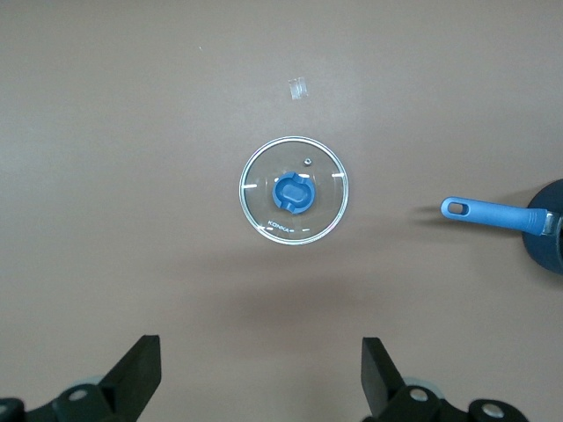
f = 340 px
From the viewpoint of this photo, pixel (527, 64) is 0.51m away.
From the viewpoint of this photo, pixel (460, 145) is 0.53m away.
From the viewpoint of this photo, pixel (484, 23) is 0.51m away.
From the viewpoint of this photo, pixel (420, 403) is 0.10m away.
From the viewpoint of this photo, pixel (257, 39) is 0.51m away.
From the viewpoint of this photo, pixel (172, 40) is 0.52m away.
